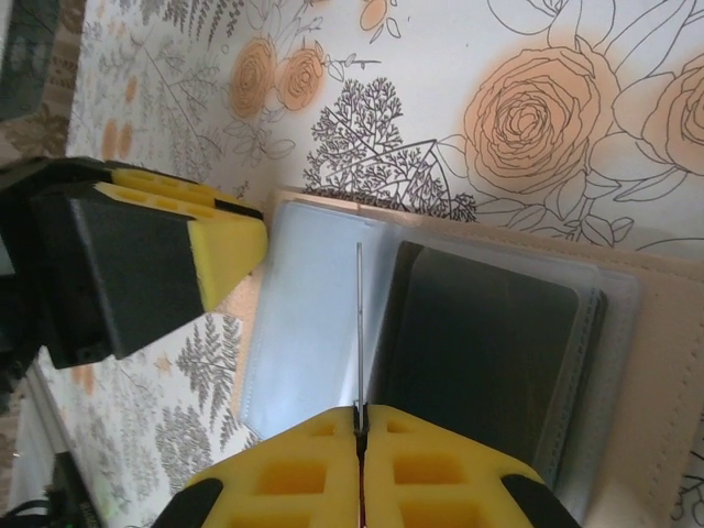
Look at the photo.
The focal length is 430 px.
1. what depth is the surface at column 578, row 283 at
Use mm. Roughly is fine.
approximately 100 millimetres
2. Of the surface at column 197, row 166 and the surface at column 662, row 344, which one is farther from the camera?
the surface at column 197, row 166
3. please estimate depth for the dark card at pixel column 484, row 352
Use mm. Roughly is fine.
approximately 110 millimetres
4. At what distance from the camera does the surface at column 440, row 199 appear in mm? Roughly is fine.
approximately 131 millimetres
5. What distance is the surface at column 76, row 275 from the camera at in mm? Roughly is fine.
approximately 143 millimetres
6. Where along the depth axis is the surface at column 186, row 89, counting from the camera in mm? Roughly is fine.
approximately 260 millimetres
